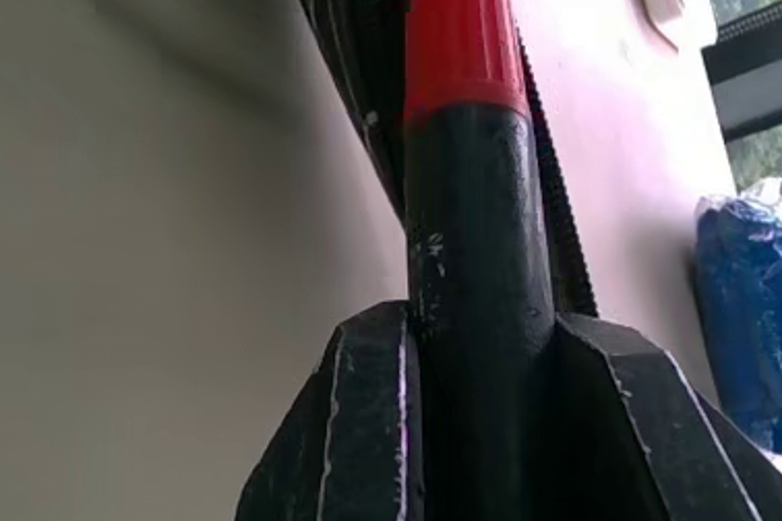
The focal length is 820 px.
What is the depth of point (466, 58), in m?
0.109
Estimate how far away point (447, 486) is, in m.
0.076
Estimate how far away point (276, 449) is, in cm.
6.9
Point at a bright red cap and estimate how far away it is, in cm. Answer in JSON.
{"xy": [460, 25], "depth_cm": 11.3}
